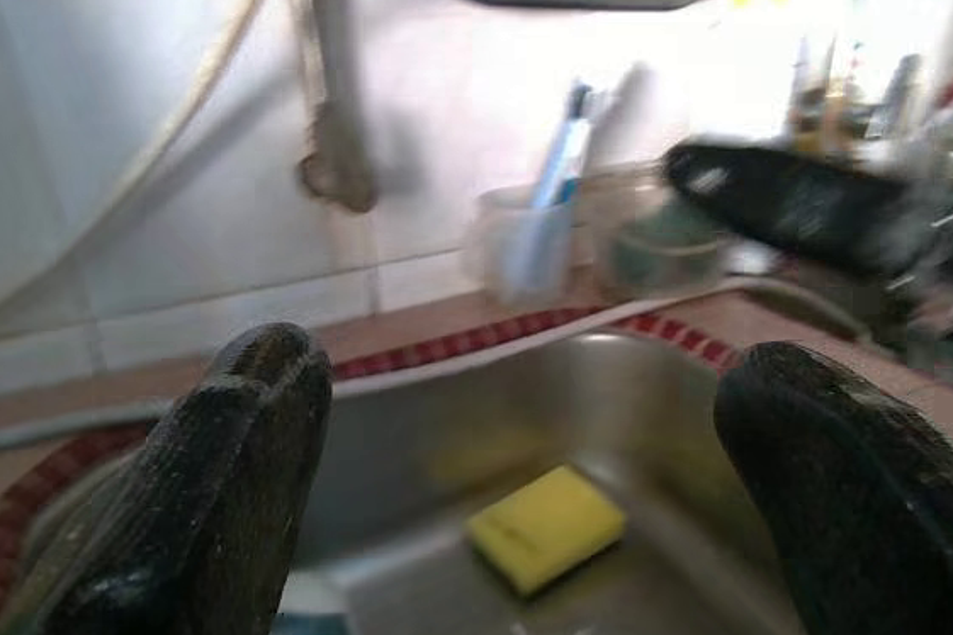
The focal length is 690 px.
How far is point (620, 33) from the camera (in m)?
0.539
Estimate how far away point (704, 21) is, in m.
0.544
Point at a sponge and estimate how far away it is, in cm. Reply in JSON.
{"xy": [546, 525], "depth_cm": 48.4}
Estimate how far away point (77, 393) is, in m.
0.417
